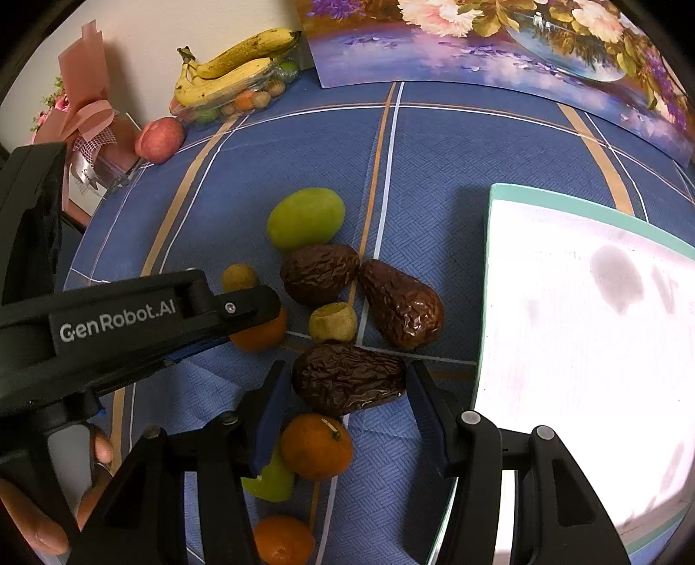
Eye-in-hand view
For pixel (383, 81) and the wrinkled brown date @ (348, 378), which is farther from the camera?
pixel (383, 81)
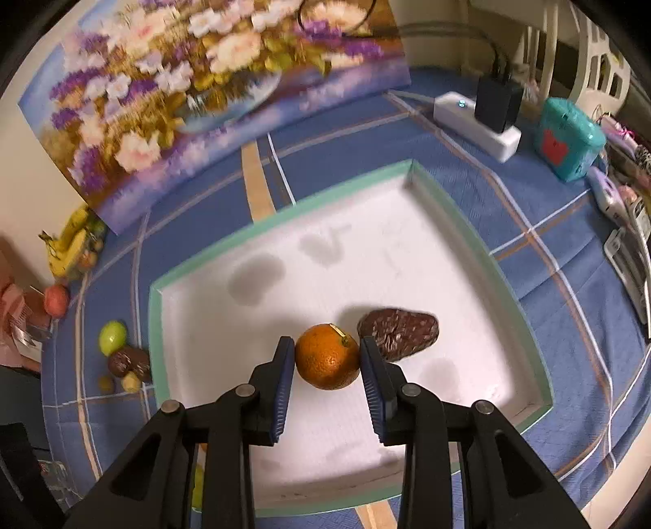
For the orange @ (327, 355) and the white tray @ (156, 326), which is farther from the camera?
the white tray
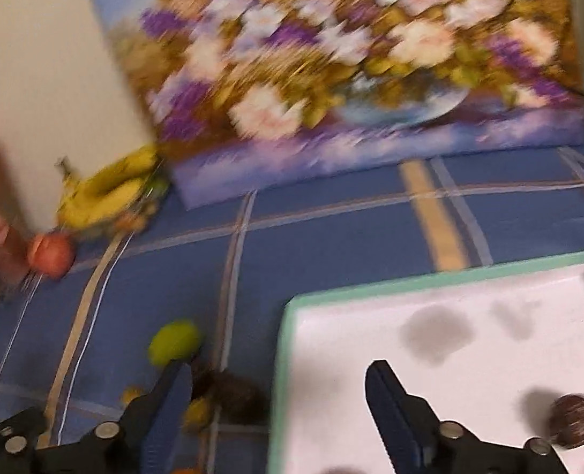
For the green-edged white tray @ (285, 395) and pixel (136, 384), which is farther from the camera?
pixel (136, 384)
